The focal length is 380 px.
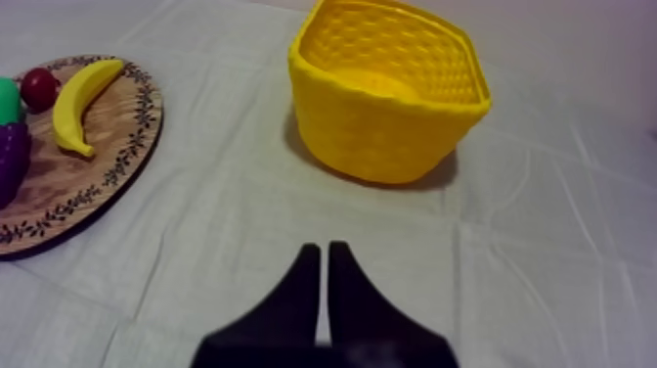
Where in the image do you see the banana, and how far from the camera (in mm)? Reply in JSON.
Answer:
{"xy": [80, 101], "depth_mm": 332}

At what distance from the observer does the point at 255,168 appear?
34.8cm

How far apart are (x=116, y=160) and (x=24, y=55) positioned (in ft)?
1.118

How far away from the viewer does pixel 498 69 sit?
0.601 metres

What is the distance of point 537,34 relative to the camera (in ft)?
1.901

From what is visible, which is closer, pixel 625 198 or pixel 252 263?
pixel 252 263

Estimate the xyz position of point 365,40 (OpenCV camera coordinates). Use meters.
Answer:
(0.032, -0.182, 0.454)

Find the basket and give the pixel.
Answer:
[386, 93]

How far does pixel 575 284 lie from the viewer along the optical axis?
0.325 meters

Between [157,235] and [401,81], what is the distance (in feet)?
1.146

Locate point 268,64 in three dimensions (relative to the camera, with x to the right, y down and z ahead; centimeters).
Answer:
(-9.2, -15.6, 46.8)

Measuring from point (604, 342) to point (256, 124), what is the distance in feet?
1.387

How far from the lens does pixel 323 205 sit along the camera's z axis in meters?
0.334

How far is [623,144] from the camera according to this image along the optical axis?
550mm

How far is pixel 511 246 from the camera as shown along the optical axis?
1.129 feet

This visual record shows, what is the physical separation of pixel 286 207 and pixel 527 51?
0.545 meters

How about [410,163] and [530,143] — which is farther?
[530,143]

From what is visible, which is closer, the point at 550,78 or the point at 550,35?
the point at 550,35

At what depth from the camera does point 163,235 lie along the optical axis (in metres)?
0.282
